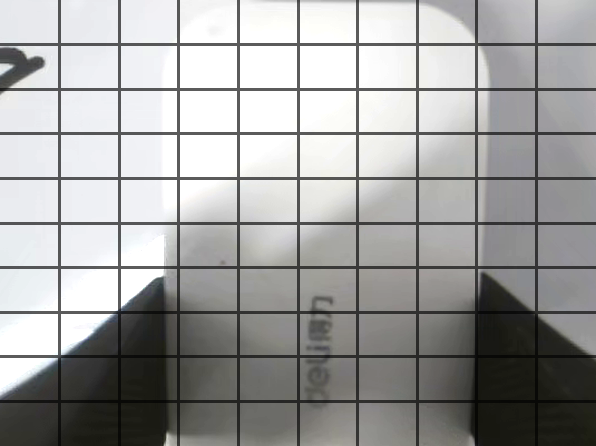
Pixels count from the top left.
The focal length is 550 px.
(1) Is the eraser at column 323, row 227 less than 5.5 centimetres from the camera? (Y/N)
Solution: N
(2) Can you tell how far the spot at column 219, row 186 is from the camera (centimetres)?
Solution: 10.3 centimetres
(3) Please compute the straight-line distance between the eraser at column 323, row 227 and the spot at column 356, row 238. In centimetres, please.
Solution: 0.6 centimetres
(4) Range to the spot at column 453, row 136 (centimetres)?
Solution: 9.9 centimetres
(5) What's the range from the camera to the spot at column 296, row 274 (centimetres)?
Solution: 10.3 centimetres
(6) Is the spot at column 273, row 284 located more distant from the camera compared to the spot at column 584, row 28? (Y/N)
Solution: N
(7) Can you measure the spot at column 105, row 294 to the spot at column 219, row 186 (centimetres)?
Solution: 7.8 centimetres
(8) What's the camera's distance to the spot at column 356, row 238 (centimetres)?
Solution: 10.2 centimetres
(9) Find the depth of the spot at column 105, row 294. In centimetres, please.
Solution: 16.3 centimetres
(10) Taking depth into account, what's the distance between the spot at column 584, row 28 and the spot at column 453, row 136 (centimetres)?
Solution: 6.4 centimetres
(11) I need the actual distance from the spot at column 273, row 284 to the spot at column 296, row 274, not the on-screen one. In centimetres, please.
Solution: 0.5 centimetres
